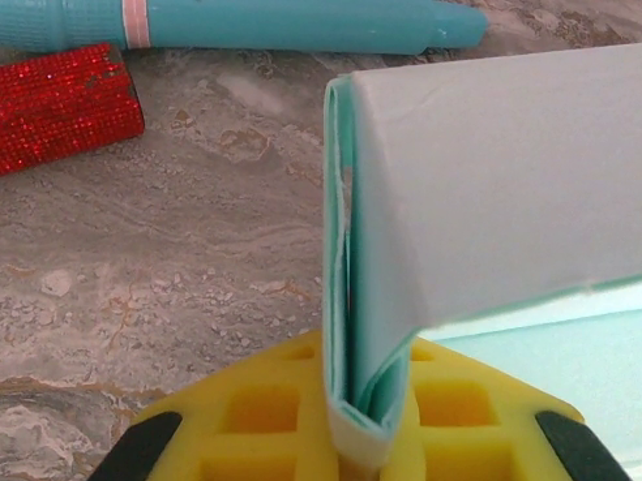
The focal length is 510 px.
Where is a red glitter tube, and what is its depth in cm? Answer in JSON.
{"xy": [4, 120], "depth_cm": 17.8}
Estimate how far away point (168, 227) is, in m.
0.215
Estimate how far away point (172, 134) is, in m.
0.228
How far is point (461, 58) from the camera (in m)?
0.284
